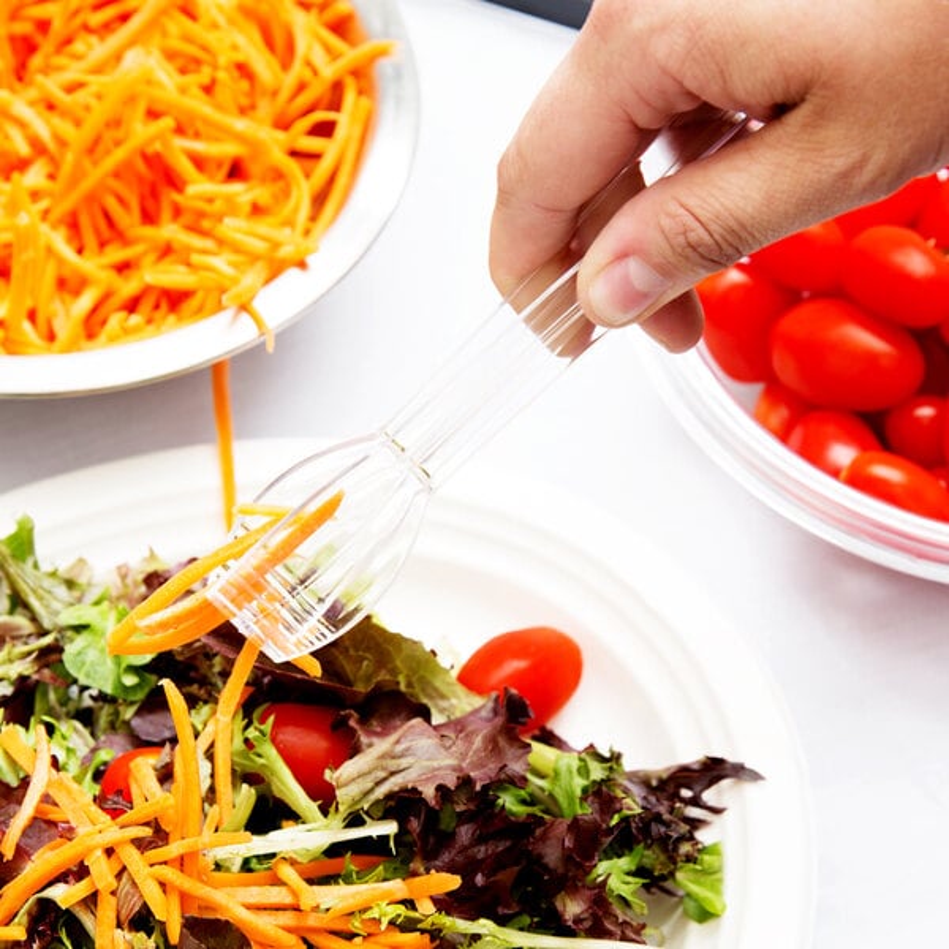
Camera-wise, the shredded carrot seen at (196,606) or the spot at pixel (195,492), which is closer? That would be the shredded carrot seen at (196,606).
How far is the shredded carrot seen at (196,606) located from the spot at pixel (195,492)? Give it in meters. It's about 0.071 meters.
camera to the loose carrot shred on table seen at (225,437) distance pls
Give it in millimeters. I'd say 489 millimeters.
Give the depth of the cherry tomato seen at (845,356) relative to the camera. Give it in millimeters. Estimated at 484 millimeters.
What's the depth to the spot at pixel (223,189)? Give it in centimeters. 50.3 centimeters or so.
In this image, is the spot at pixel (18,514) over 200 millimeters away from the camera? yes
